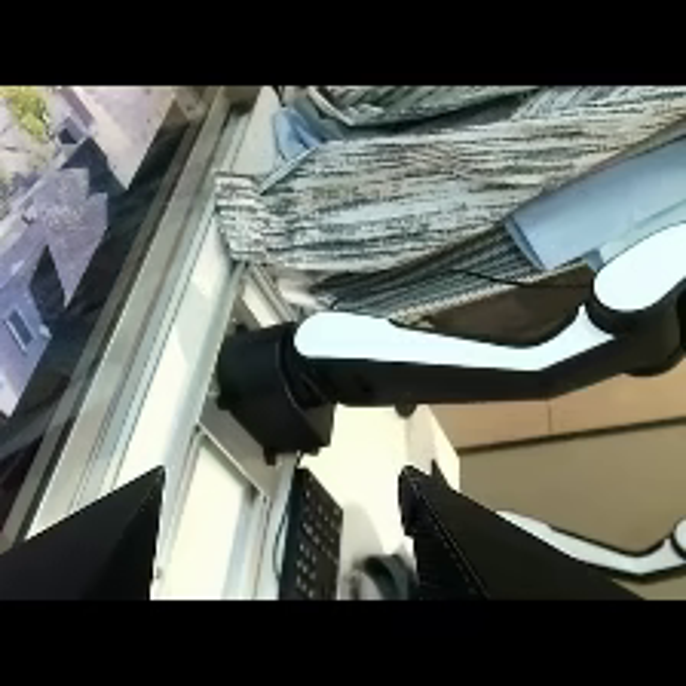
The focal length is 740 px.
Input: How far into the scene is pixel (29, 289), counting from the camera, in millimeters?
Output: 520 millimeters
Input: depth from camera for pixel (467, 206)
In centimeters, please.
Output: 77.6 centimeters
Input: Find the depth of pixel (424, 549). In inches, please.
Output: 5.6 inches
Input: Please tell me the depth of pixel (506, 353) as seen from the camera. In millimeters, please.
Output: 588 millimeters
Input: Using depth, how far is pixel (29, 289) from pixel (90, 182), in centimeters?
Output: 12.6 centimeters
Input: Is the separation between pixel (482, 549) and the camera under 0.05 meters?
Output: no
